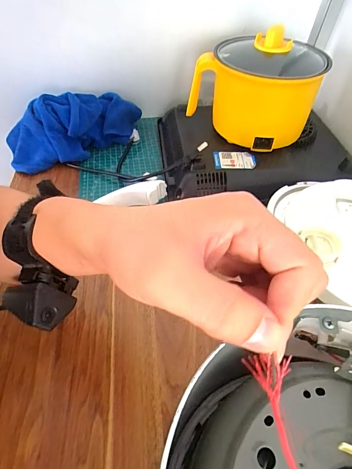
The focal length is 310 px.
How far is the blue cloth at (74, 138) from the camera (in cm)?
55.9
